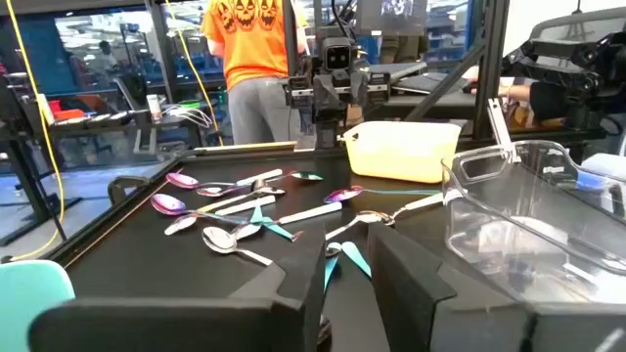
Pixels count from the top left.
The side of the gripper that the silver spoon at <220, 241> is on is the left.
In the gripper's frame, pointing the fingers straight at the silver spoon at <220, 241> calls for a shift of 135 millimeters left and 162 millimeters down.
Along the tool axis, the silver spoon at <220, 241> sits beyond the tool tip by 263 millimeters.
